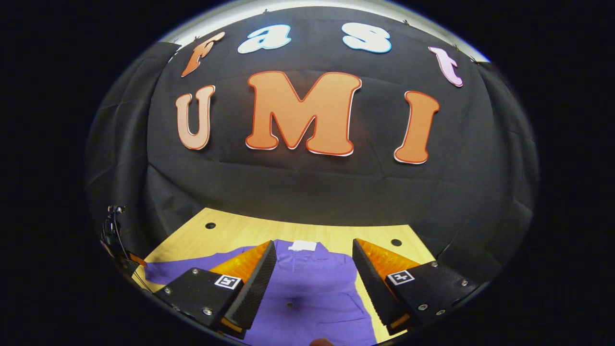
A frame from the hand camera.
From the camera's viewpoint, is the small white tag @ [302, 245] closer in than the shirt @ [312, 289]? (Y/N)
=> N
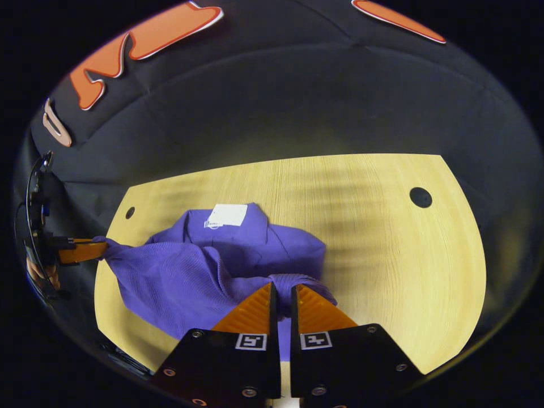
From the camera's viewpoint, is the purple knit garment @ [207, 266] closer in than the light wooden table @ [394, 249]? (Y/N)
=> Y
